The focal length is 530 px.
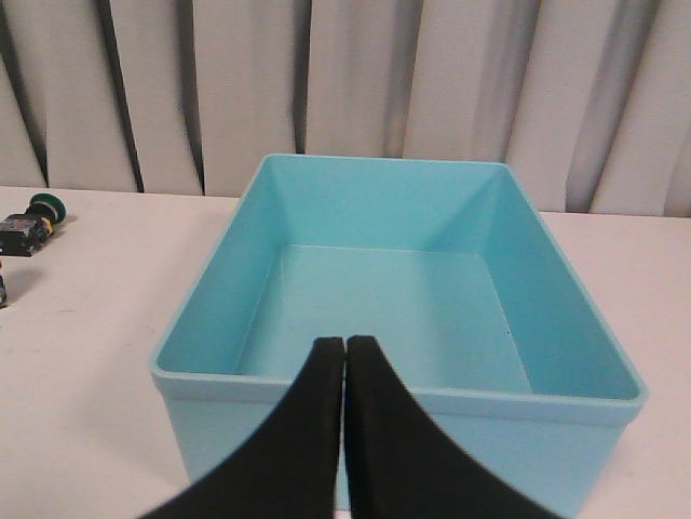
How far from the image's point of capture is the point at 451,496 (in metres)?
0.06

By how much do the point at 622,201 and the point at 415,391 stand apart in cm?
51.7

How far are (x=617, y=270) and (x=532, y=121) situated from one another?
0.18 metres

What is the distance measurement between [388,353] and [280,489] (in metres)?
0.37

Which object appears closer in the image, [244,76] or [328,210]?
[328,210]

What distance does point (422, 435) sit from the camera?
0.08m

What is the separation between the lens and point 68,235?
0.58m

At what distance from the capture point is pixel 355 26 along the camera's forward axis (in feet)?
1.82

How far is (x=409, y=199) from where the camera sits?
1.751 ft

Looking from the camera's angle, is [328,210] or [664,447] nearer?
[664,447]

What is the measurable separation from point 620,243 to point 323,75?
0.38 metres

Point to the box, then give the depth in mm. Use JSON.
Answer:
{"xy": [394, 293], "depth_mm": 496}

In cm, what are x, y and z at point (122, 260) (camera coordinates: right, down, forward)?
(-22.3, 1.3, 54.4)

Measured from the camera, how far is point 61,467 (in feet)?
1.08

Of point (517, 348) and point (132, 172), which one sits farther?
point (132, 172)

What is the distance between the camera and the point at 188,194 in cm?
68.6

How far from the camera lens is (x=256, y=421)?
27.1 cm

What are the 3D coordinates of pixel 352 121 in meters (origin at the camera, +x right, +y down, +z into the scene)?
(0.012, -0.144, 0.614)
